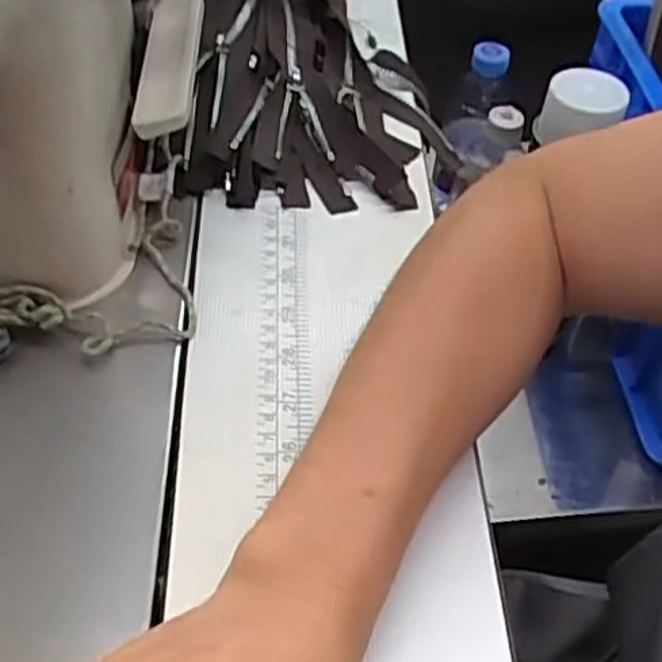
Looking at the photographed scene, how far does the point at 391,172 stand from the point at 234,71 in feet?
0.36

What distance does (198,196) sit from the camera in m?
0.44

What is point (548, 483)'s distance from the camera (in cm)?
63.2

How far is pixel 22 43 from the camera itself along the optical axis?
0.997 feet

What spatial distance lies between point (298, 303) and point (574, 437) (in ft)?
1.15

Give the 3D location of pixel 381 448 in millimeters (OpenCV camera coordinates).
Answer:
(17, 40, 285)

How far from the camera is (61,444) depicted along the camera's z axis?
53.2cm

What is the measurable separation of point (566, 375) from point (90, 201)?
0.46m

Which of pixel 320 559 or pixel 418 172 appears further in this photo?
pixel 418 172

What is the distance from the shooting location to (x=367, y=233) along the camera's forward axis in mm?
432

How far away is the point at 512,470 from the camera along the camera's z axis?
0.63m

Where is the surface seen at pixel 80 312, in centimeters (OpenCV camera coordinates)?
(-10.9, -0.8, 37.2)

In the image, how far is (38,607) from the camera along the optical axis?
0.58 meters

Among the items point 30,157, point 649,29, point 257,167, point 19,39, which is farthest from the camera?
point 649,29

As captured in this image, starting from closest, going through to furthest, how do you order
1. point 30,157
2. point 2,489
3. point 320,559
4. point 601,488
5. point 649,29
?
1. point 320,559
2. point 30,157
3. point 2,489
4. point 601,488
5. point 649,29

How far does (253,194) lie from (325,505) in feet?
0.71

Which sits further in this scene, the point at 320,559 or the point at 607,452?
the point at 607,452

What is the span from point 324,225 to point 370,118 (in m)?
0.09

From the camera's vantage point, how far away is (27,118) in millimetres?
323

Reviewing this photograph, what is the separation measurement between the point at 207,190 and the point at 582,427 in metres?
0.38

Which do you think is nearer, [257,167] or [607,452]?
[257,167]

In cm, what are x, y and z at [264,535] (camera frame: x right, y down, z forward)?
(-2.1, 6.5, 26.5)

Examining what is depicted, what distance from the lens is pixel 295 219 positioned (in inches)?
17.01
